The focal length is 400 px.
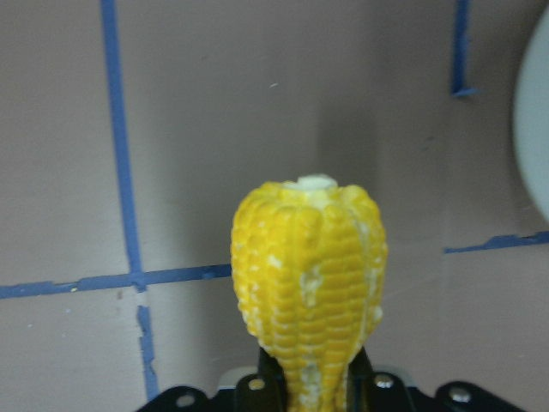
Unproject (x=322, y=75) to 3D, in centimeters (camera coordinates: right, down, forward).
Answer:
(2.9, -9.2, 28.4)

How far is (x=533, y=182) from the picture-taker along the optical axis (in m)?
0.292

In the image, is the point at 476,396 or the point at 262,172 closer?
the point at 476,396

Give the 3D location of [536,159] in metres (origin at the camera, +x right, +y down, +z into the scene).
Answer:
(0.184, -0.033, 0.289)

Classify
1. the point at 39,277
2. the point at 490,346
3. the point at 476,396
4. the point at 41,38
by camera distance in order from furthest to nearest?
the point at 490,346 > the point at 39,277 > the point at 41,38 > the point at 476,396

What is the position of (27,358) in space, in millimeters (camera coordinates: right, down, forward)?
(-199, 120, 313)

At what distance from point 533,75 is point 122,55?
0.284m

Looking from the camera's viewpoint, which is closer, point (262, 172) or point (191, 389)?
point (191, 389)

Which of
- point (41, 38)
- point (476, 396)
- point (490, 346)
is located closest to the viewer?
point (476, 396)

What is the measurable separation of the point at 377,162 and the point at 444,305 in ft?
0.431

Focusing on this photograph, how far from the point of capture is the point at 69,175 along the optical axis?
286 millimetres

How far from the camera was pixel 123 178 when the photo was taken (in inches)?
11.41

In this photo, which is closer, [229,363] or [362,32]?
[362,32]

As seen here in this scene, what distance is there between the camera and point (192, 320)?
0.316 m

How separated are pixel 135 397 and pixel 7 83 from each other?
255 mm

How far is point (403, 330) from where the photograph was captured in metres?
0.329

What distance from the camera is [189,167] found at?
0.955 feet

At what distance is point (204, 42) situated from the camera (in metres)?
0.274

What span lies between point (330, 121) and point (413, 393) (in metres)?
0.212

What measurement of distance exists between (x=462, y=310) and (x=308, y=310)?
25.5cm

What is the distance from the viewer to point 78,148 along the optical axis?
28.3 centimetres

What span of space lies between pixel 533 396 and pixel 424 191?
21.5cm

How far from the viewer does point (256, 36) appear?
275 mm
